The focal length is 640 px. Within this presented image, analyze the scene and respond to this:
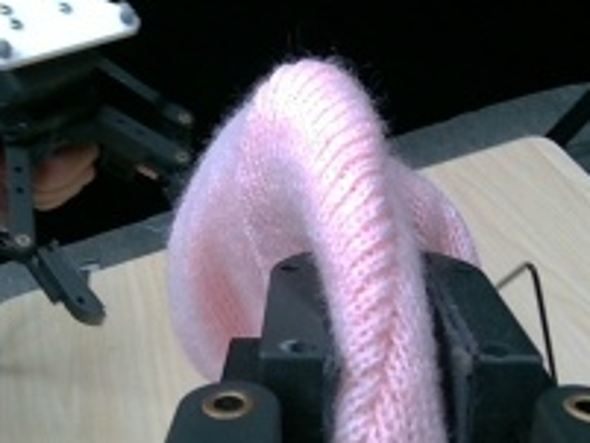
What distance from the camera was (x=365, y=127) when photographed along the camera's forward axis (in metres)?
0.097

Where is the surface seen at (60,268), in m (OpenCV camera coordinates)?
(-0.101, 0.020, 0.276)

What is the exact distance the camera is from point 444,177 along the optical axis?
66.4 centimetres

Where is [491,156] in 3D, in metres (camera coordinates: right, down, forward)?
(0.209, -0.068, 0.678)

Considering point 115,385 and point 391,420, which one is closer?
point 391,420

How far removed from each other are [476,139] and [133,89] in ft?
4.795

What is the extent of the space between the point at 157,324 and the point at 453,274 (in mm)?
491

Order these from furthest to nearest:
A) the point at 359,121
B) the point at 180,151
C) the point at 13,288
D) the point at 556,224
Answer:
the point at 13,288
the point at 556,224
the point at 180,151
the point at 359,121

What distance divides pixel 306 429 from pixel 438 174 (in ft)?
2.007

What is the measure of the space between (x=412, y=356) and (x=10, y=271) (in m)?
1.595

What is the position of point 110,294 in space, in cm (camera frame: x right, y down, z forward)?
(-17.3, 6.9, 60.1)

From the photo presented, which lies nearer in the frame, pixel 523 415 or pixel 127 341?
pixel 523 415

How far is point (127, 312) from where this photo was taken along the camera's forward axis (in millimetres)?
582

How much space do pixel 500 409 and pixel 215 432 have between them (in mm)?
35

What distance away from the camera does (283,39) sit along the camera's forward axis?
1226 mm

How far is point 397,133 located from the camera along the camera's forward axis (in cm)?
146.6

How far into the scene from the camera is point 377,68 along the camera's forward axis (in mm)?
1341

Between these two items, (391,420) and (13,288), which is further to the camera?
(13,288)

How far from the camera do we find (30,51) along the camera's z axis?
0.830 ft

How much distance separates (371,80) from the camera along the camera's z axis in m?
1.350

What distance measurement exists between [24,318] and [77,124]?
13.65 inches

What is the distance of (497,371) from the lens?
7.6cm

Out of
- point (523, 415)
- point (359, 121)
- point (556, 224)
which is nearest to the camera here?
point (523, 415)
